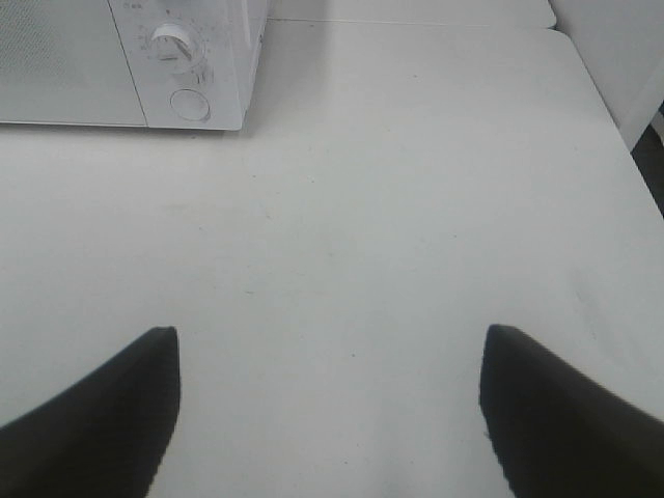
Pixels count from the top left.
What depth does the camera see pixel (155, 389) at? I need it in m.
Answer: 0.103m from the camera.
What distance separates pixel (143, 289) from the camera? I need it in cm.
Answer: 41.8cm or so.
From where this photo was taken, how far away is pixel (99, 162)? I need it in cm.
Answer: 50.9cm.
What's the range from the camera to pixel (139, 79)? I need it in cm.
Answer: About 47.2cm from the camera.
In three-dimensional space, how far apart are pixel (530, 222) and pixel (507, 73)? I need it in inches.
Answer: Roughly 9.4in in a straight line.
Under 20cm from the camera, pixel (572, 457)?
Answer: yep
